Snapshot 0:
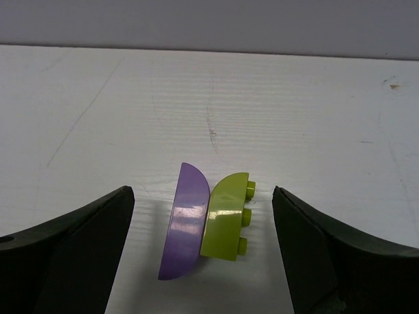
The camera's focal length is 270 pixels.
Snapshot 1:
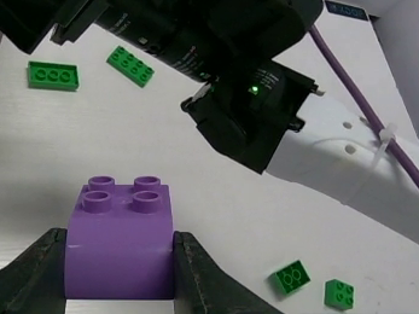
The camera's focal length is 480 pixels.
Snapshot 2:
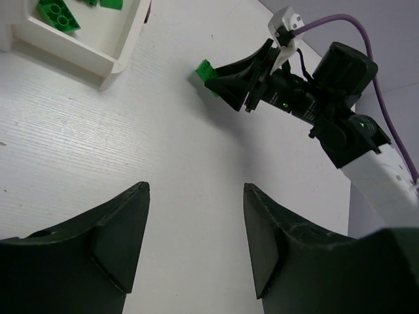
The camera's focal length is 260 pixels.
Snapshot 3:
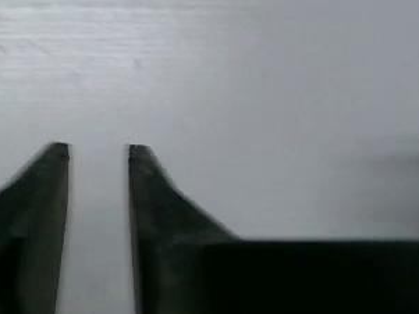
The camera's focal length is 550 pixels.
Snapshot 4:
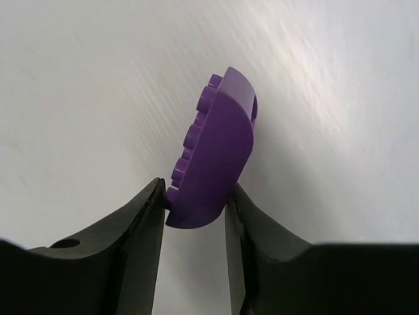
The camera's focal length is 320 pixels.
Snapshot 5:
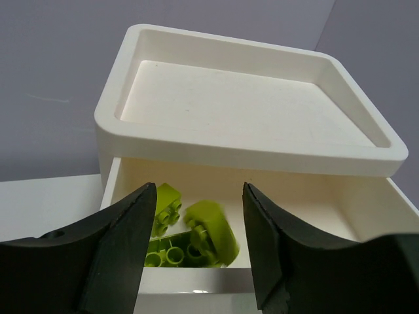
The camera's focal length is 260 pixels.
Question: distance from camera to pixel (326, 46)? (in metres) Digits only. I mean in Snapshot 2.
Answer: 0.710

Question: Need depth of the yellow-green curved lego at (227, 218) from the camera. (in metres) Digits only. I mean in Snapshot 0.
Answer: 0.142

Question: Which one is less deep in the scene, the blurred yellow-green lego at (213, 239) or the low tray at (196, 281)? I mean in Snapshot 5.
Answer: low tray

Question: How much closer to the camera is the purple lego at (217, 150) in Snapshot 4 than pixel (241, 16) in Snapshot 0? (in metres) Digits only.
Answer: 0.064

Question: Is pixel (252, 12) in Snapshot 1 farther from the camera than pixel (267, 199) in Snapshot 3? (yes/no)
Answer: No.

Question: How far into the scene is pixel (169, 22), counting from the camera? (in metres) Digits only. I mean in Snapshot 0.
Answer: 0.186

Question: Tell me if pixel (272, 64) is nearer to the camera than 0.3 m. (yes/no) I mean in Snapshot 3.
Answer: No.

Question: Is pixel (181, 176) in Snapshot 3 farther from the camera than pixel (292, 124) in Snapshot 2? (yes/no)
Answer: No.

